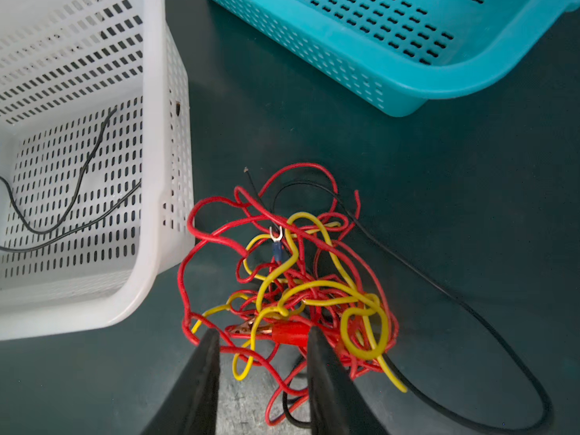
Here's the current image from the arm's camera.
* **the white basket at <3, 101> along-axis distance ahead of gripper:** 268 millimetres
* **the blue basket at <416, 32> distance (gripper tips):** 269 millimetres
* **fingertip-to-white basket at <3, 101> lateral offset:** 312 millimetres to the left
* **Aim at the white basket at <3, 101> image vertical direction:** up
